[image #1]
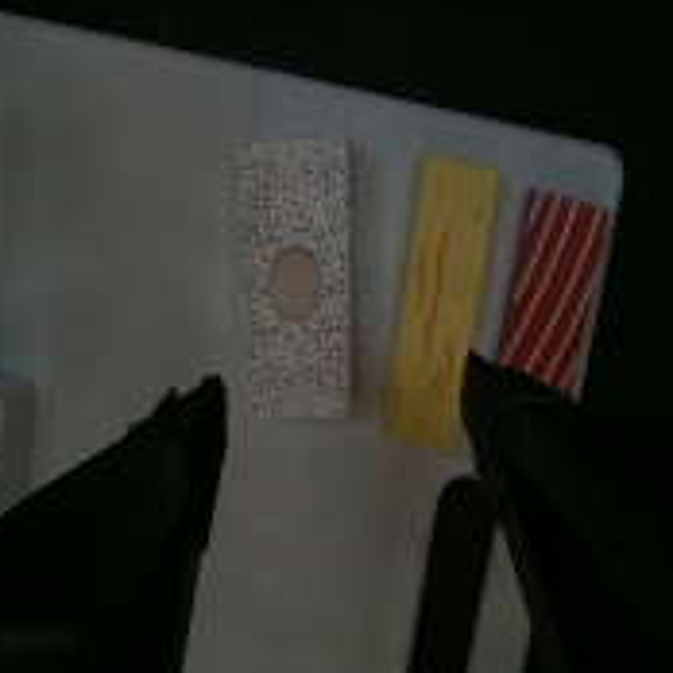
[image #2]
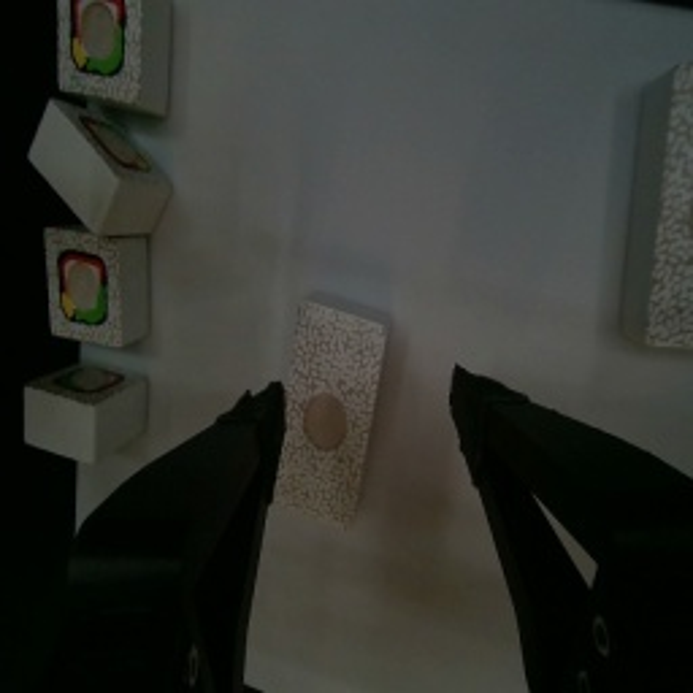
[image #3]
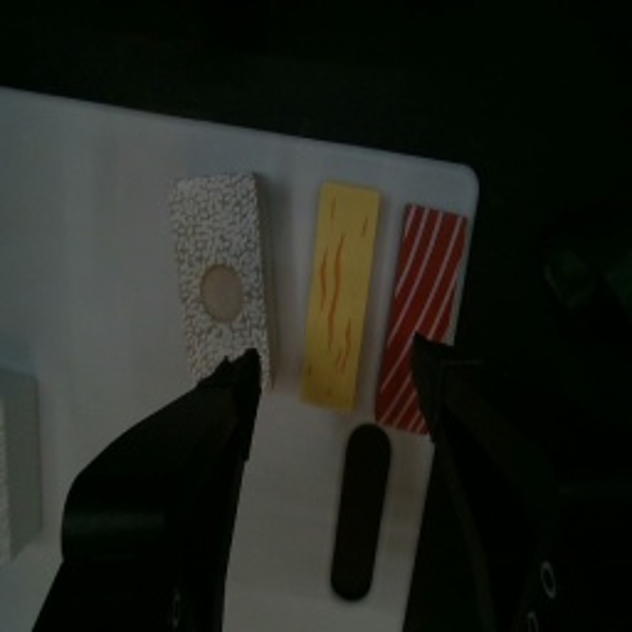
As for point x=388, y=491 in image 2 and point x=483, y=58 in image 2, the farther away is point x=388, y=491 in image 2.
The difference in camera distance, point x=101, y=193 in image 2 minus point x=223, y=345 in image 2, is -4 centimetres.
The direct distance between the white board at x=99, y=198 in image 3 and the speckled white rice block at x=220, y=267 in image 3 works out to 7 centimetres.
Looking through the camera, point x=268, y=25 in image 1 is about 21 centimetres away.
